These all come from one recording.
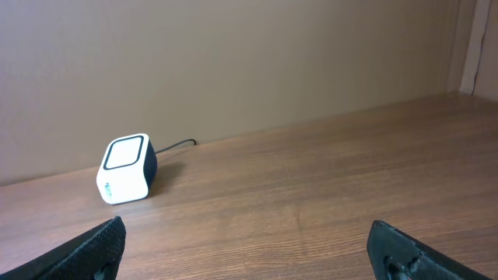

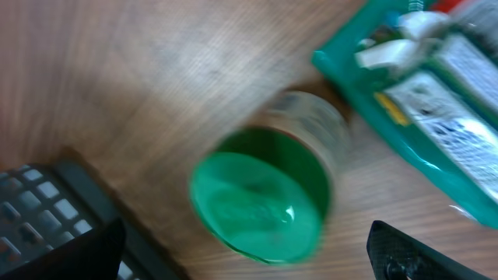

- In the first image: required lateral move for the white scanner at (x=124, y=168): left
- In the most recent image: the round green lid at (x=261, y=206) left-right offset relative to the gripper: right 0.6 cm
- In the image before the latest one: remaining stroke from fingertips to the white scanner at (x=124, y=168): 31.9 cm
